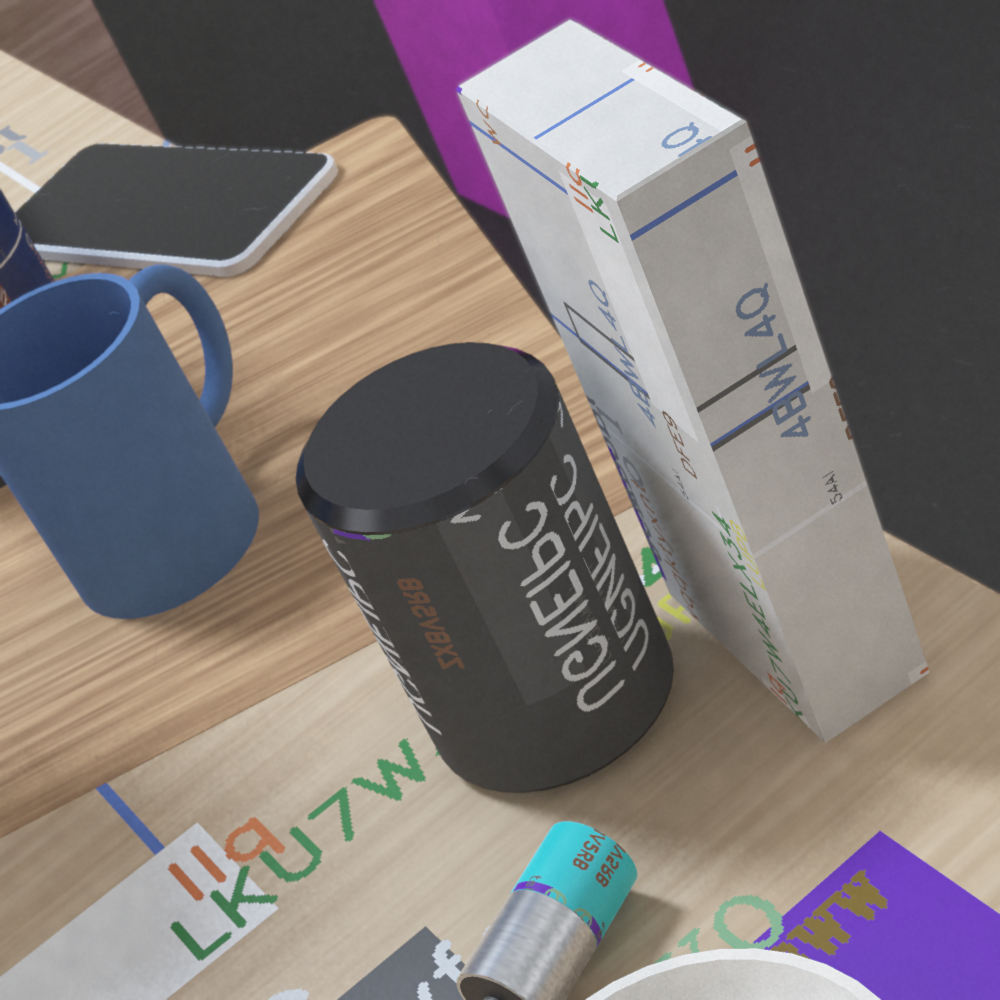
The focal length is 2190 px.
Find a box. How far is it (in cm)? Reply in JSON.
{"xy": [700, 365], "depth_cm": 51.3}
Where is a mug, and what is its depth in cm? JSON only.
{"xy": [122, 440], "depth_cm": 70.1}
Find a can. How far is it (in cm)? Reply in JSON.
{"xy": [488, 565], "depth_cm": 55.9}
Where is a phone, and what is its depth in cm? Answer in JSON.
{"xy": [173, 206], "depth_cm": 94.1}
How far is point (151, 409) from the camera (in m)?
0.706
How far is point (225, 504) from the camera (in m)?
0.739
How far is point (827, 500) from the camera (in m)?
0.551
